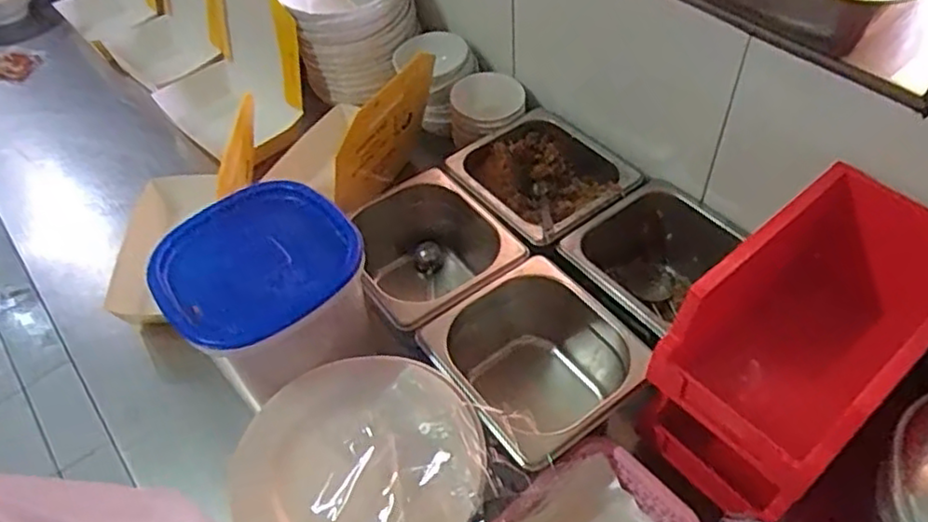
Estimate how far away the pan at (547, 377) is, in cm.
64.6
